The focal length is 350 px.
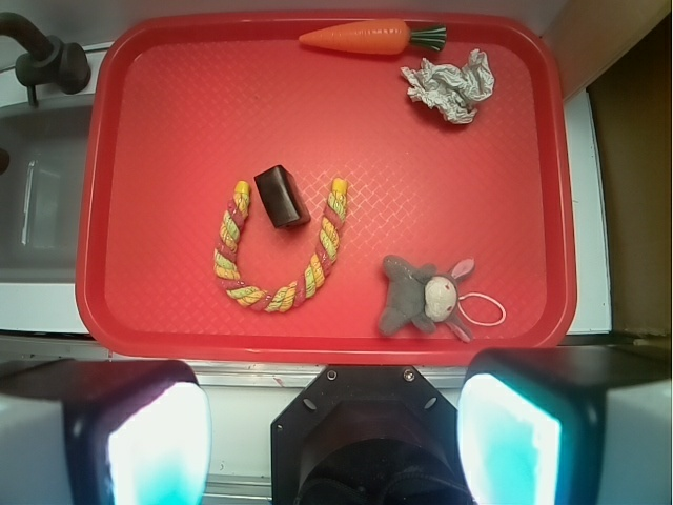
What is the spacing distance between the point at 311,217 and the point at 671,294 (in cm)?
27.8

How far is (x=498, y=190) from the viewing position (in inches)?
11.39

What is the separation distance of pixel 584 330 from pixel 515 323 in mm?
67

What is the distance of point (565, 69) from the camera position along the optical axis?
0.28 m

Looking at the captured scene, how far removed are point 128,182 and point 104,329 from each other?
0.419 ft

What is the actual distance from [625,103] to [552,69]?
0.221ft

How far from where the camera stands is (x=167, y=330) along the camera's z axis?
0.28m

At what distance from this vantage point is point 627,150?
26.5cm

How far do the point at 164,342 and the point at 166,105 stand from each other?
208 mm

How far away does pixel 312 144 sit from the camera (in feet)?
0.97

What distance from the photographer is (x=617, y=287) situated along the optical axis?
0.28m

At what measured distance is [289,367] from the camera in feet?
0.92

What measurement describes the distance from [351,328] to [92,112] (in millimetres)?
297

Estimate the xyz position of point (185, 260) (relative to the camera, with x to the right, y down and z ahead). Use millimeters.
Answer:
(-113, 2, 290)

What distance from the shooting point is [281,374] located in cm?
28.0

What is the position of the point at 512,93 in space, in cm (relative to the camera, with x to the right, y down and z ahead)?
(17.4, -14.9, 30.1)

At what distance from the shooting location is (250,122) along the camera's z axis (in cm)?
30.1

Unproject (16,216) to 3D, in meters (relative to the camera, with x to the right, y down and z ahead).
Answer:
(-0.291, -0.040, 0.309)
